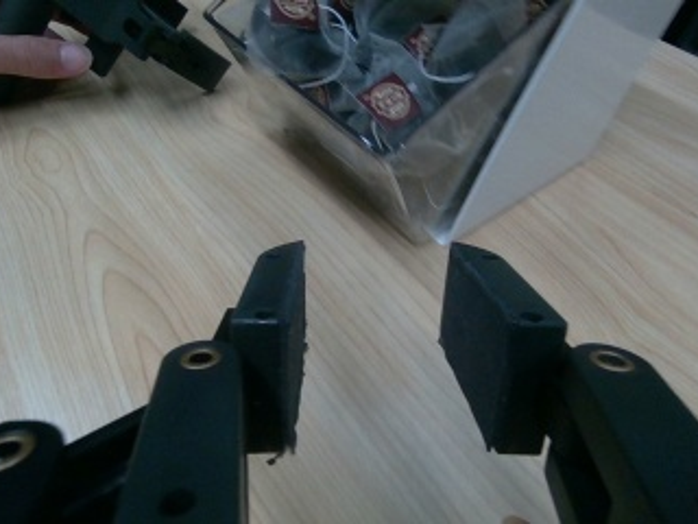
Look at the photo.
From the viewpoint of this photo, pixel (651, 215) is 27.0 cm away.
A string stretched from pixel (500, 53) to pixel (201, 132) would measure 18.2 cm.
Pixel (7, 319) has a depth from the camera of 19.1 cm.
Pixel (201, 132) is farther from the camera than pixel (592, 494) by 21.7 cm.
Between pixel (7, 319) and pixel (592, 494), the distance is 21.7 cm.
